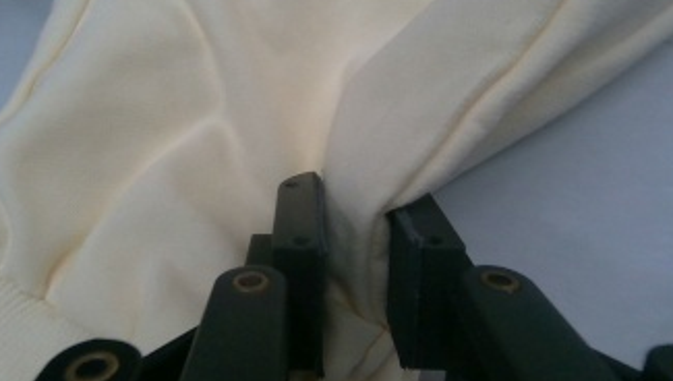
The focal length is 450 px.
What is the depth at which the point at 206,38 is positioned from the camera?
6.21 inches

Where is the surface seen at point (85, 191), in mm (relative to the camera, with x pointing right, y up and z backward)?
(-85, 0, -146)

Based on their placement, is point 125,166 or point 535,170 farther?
point 125,166

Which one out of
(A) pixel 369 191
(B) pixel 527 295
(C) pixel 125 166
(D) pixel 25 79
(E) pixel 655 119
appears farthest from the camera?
(D) pixel 25 79

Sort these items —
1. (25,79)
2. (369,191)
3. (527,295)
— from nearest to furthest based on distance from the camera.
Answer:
(527,295)
(369,191)
(25,79)

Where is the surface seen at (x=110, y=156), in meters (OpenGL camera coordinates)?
(-0.078, 0.012, -0.150)

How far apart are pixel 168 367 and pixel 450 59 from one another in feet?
0.259

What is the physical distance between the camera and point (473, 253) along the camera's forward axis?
0.383ft

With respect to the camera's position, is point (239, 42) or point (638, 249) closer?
point (638, 249)

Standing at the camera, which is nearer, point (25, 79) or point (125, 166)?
point (125, 166)

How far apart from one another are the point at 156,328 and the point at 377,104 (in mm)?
77

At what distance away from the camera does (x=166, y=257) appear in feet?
0.393

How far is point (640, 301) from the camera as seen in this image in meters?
0.104

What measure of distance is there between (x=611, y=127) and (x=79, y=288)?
0.146 m

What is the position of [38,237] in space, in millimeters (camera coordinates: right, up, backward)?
(-99, -15, -142)

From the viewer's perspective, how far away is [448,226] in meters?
0.081

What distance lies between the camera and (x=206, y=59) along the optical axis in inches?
6.11

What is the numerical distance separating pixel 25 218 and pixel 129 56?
6.8 centimetres

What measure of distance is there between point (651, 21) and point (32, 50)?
21.6 cm

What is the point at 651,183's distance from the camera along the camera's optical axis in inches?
4.42

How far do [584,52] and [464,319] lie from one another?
64 millimetres

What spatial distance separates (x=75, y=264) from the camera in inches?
5.20

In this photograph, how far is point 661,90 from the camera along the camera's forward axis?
0.105 meters
